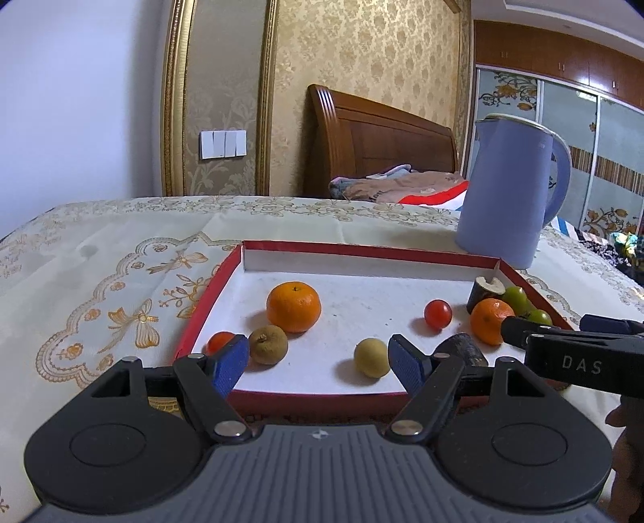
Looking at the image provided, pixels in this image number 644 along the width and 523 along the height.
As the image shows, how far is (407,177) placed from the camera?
4.692 ft

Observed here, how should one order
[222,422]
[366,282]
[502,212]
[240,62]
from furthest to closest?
[240,62]
[502,212]
[366,282]
[222,422]

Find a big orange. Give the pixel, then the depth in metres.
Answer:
(294, 307), 0.225 metres

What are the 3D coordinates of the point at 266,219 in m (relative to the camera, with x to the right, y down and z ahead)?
(-0.086, -0.079, 0.479)

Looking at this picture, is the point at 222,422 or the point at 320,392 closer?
the point at 222,422

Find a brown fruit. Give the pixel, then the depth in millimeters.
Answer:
(268, 344), 196 millimeters

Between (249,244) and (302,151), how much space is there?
3.341ft

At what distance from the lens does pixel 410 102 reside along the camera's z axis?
175.4 centimetres

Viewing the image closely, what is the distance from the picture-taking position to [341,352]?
0.224 metres

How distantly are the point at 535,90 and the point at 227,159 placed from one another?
3543 millimetres

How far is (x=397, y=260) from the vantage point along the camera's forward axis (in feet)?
1.074

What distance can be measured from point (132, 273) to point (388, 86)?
1.751 metres

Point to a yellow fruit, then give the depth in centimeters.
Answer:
(371, 357), 19.3 centimeters

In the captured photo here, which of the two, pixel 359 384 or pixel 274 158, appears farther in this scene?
pixel 274 158

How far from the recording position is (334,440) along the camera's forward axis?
5.7 cm

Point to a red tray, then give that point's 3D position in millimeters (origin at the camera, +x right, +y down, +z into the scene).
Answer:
[209, 302], at (-86, 27, 226)

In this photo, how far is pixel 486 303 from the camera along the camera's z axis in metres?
0.236

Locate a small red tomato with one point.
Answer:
[219,341]

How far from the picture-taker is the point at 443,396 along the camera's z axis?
0.071m

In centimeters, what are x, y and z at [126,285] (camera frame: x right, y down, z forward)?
(-20.7, 1.8, 27.6)

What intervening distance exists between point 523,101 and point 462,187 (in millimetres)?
2255

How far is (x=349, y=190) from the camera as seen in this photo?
3.702 ft
